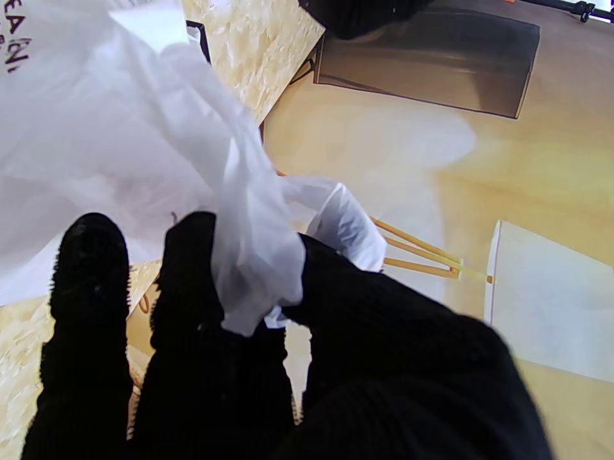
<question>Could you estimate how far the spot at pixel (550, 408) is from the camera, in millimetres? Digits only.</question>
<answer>443</answer>
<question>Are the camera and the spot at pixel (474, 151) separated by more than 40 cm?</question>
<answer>Yes.</answer>
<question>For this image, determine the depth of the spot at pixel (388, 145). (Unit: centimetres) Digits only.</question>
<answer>62.5</answer>
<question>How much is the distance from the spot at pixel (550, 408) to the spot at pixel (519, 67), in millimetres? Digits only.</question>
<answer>570</answer>
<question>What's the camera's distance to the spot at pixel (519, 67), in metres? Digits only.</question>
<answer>0.681</answer>
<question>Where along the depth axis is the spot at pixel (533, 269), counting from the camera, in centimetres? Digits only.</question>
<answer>53.4</answer>
